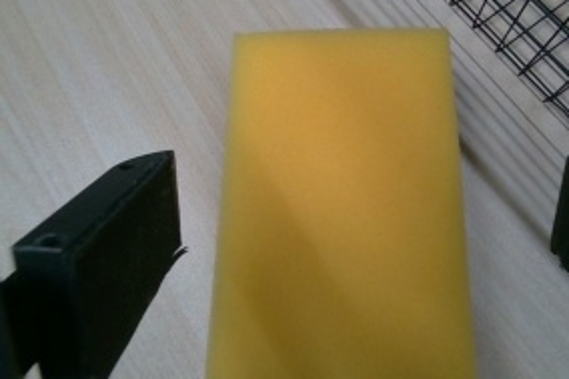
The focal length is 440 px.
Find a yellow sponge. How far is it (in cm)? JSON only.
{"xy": [341, 293], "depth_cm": 11.6}
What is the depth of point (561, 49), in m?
0.167
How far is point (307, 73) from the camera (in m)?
0.135
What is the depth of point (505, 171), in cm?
15.4
